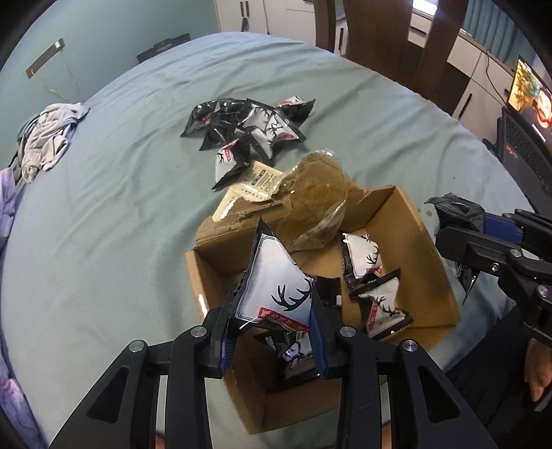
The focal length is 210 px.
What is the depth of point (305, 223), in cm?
15.0
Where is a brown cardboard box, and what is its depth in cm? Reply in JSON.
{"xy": [384, 212], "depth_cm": 18.1}
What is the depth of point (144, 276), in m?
0.20
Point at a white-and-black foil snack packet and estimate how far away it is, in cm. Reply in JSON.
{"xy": [275, 292], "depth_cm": 9.2}
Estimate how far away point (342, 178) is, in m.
0.14
